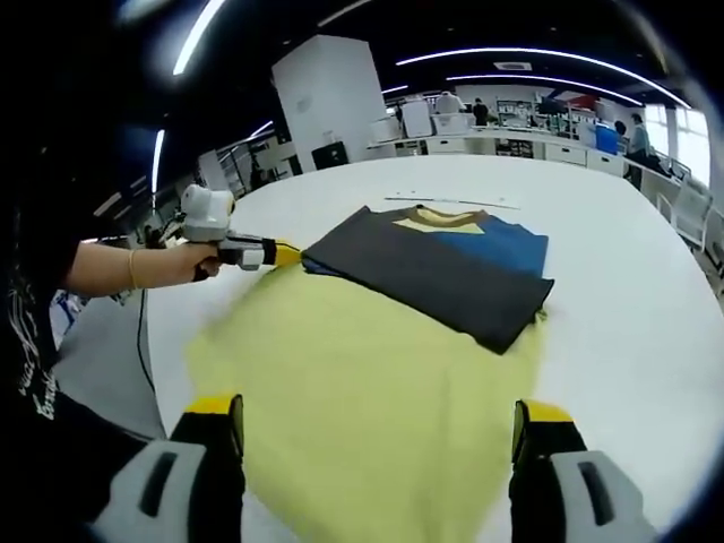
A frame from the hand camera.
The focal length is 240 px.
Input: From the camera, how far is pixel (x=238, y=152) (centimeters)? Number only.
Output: 451.0
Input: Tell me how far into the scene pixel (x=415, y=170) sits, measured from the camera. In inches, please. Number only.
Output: 28.1
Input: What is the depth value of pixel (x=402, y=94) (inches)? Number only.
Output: 171.4
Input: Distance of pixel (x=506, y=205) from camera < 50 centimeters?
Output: Yep
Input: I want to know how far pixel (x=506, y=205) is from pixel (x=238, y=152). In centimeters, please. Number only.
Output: 639.2
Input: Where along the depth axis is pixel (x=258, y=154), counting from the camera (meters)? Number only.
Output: 4.546
